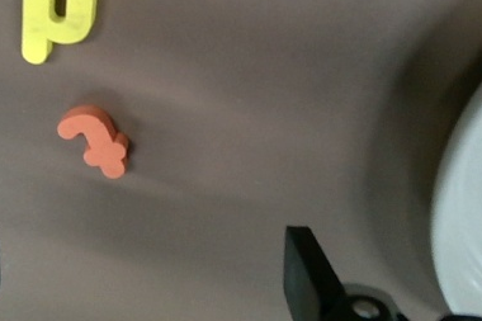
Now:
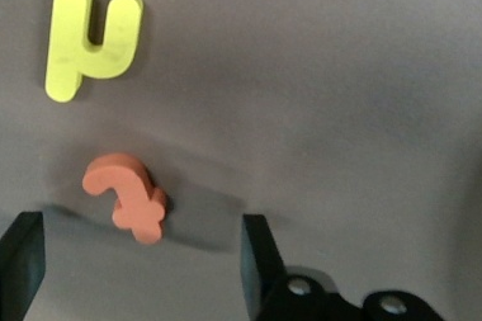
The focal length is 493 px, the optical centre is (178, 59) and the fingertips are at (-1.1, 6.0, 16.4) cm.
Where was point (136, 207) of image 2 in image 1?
[102, 148]
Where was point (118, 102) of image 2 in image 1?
[83, 61]
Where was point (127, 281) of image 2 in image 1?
[100, 209]
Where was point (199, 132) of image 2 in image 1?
[151, 84]
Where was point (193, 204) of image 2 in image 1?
[150, 144]
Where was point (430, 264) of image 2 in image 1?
[349, 170]
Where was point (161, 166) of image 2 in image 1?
[122, 114]
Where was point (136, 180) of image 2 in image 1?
[101, 126]
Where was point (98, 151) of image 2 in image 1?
[70, 102]
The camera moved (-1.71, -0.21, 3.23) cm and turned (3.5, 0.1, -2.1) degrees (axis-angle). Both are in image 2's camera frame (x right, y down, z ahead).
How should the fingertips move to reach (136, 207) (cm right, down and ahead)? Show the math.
In image 1: (102, 148)
Lens distortion: small
Corrected for the turn = (102, 148) rotated by (-3.5, -0.1, 2.1) degrees = (96, 177)
Parallax in x = 96 - 136 = -40 px
Pixels from centre = 96 - 178 = -82 px
Depth = (focal length * move right - pixels from centre * move ahead) / parallax = (493 * (-1.71) - (-82) * 3.23) / (-40) = (-843.03 - (-264.86)) / (-40) = -578.17 / (-40) = 14.5 cm
Right of the camera = (x - centre x) * depth / focal length = (136 - 178) * 14.5 / 493 = -1.2 cm
Down from the camera = (y - centre y) * depth / focal length = (207 - 59) * 14.5 / 493 = 4.4 cm
Offset = (right, down, depth) - fingertips = (-1.2, 4.4, 14.5) - (-1.1, 6.0, 16.4) = (-0.1, -1.6, -1.9) cm
Between the fingers? no
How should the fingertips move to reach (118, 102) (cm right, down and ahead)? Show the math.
In image 1: (83, 61)
Lens distortion: small
Corrected for the turn = (83, 61) rotated by (-3.5, -0.1, 2.1) degrees = (81, 88)
Parallax in x = 81 - 118 = -37 px
Pixels from centre = 81 - 178 = -97 px
Depth = (focal length * move right - pixels from centre * move ahead) / parallax = (493 * (-1.71) - (-97) * 3.23) / (-37) = (-843.03 - (-313.31)) / (-37) = -529.72 / (-37) = 14.3 cm
Right of the camera = (x - centre x) * depth / focal length = (118 - 178) * 14.3 / 493 = -1.7 cm
Down from the camera = (y - centre y) * depth / focal length = (102 - 59) * 14.3 / 493 = 1.2 cm
Offset = (right, down, depth) - fingertips = (-1.7, 1.2, 14.3) - (-1.1, 6.0, 16.4) = (-0.6, -4.8, -2.1) cm
Between the fingers? no
